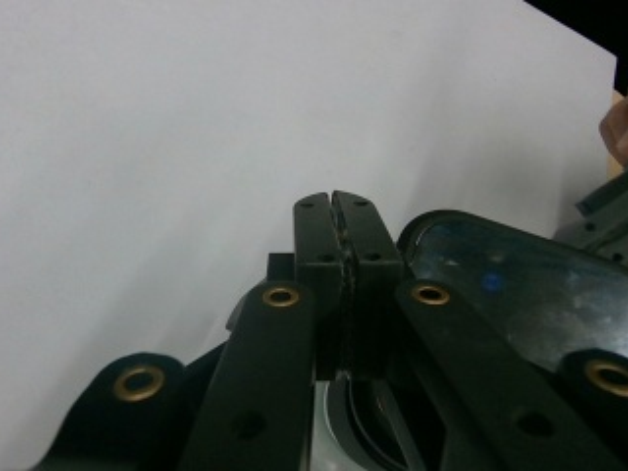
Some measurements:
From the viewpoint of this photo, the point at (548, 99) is 35.7 cm away.
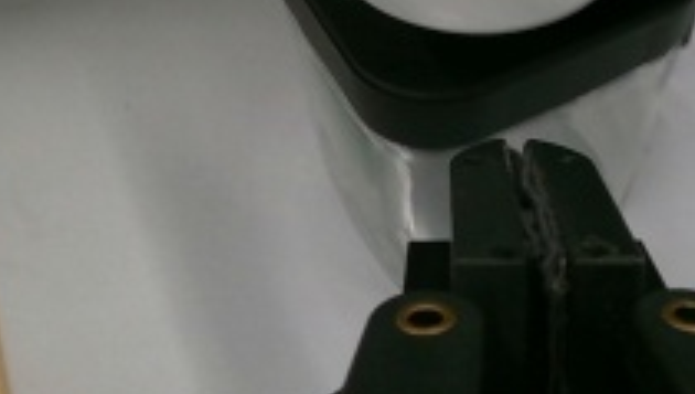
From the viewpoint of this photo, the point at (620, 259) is 6.9 cm away.
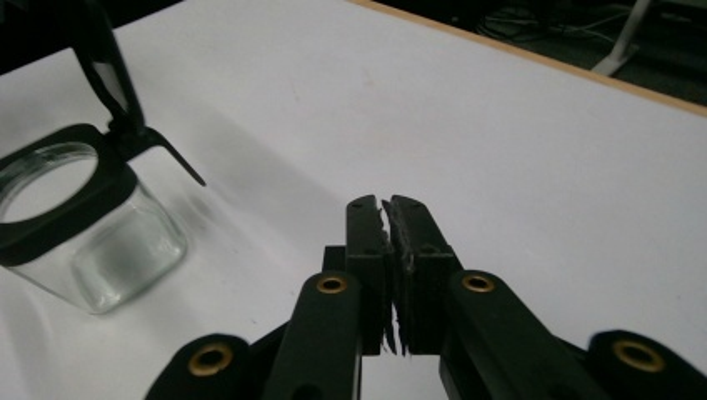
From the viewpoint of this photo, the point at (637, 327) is 19.4 cm away.
